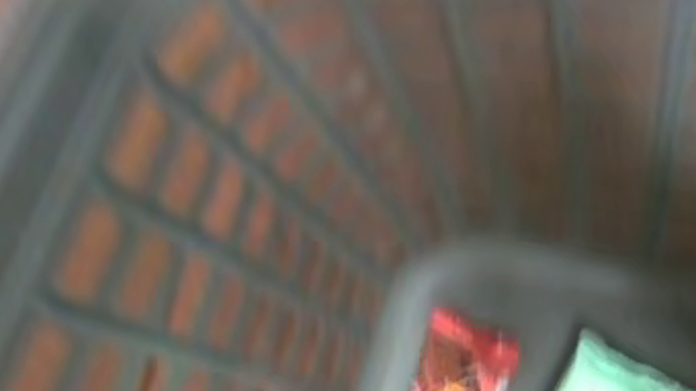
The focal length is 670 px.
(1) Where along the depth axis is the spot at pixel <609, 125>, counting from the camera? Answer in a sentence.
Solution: In camera coordinates, the spot at pixel <609, 125> has a depth of 24.3 centimeters.
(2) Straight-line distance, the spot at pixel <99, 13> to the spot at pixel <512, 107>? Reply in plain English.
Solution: Straight-line distance, the spot at pixel <99, 13> to the spot at pixel <512, 107>: 14.7 centimeters.
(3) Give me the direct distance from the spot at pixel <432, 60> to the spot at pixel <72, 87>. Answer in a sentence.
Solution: The spot at pixel <432, 60> and the spot at pixel <72, 87> sit about 12.2 centimeters from each other.
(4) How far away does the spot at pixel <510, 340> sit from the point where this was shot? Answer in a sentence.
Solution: The scene depth at the spot at pixel <510, 340> is 34.9 centimeters.
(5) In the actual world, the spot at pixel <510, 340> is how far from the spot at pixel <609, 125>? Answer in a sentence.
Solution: Measured point to point, the spot at pixel <510, 340> and the spot at pixel <609, 125> are 14.9 centimeters apart.
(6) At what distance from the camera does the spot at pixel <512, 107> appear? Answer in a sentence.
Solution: The z-distance from the camera to the spot at pixel <512, 107> is 25.6 centimeters.
